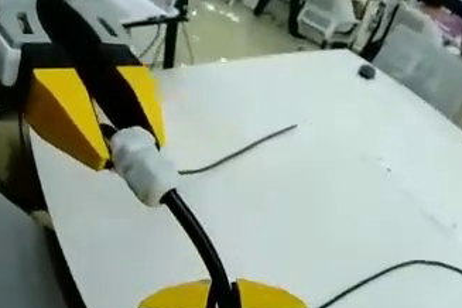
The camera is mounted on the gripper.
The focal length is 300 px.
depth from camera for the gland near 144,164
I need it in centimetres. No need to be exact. Approximately 11 cm.
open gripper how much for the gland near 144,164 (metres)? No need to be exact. Approximately 0.02 m.
